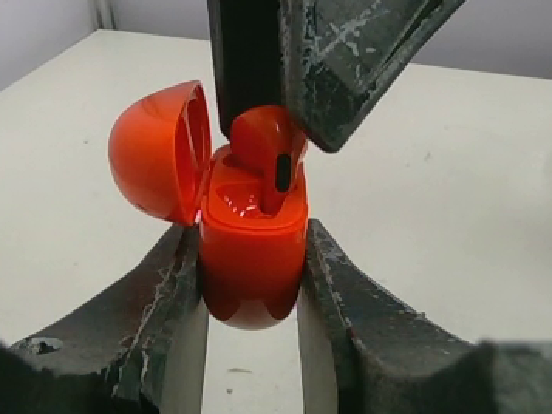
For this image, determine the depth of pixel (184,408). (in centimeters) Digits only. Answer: 10.1
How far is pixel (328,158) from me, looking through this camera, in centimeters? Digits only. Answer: 59.2
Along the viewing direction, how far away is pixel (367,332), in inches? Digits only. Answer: 3.2
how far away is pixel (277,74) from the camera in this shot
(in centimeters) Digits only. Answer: 13.2
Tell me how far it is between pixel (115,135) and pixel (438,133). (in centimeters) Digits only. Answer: 54.4
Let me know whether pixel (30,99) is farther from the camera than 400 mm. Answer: Yes
